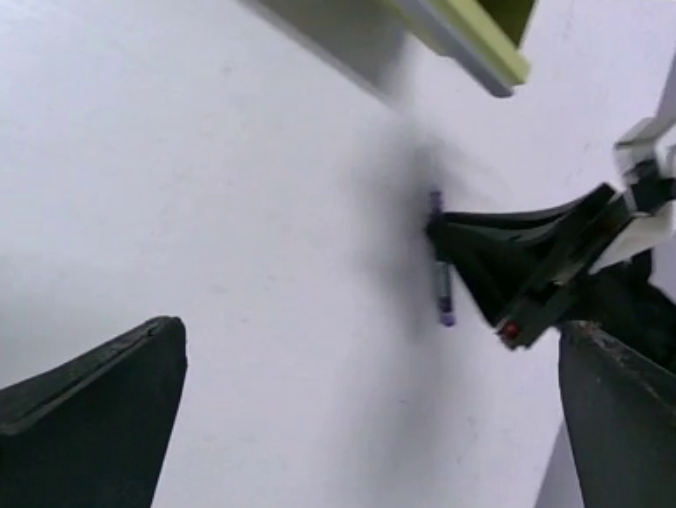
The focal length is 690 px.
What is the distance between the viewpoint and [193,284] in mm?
321

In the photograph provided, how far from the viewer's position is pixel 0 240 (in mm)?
252

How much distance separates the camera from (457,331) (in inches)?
20.51

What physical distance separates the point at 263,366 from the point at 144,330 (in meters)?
0.24

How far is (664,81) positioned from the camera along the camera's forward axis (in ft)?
2.43

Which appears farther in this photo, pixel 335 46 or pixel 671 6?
pixel 671 6

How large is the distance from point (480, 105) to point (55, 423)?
1.355 ft

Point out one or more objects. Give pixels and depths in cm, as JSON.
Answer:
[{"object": "pen", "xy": [440, 289], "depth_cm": 47.8}]

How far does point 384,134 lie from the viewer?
1.298 feet

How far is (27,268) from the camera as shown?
0.26 m

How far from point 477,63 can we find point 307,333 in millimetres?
172

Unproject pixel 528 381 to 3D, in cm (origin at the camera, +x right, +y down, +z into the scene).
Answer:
(18.4, 12.3, 65.2)

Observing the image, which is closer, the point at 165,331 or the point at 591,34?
the point at 165,331

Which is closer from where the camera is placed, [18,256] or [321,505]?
[18,256]

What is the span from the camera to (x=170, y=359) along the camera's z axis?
0.479ft

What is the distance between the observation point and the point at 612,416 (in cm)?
10.9

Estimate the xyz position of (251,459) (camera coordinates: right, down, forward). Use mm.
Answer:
(-47, 113, 380)
